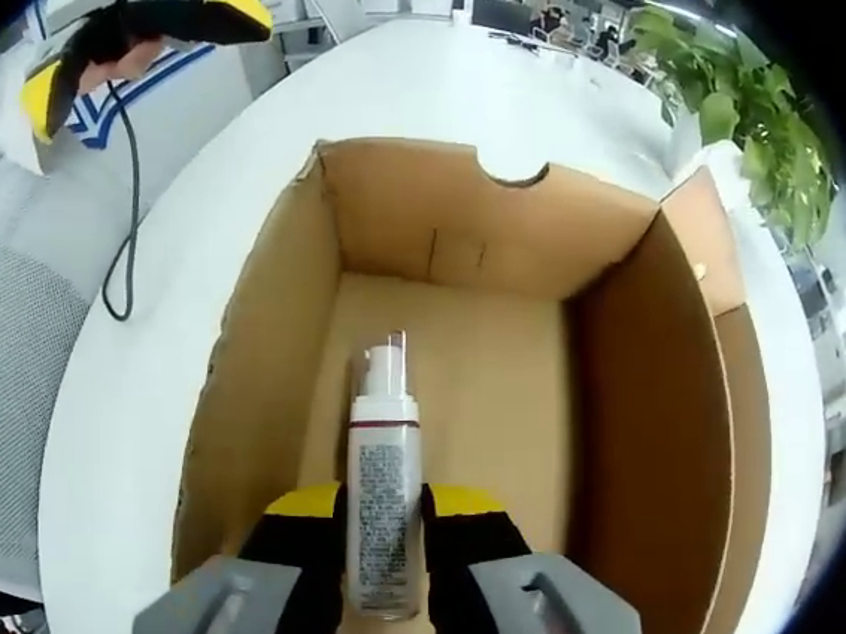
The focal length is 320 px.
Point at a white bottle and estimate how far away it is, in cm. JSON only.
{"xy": [385, 478], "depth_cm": 10.6}
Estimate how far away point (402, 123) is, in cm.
26.2
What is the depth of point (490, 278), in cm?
15.7
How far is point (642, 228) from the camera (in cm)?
9.8
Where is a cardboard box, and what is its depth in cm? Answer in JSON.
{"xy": [578, 363], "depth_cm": 15.2}
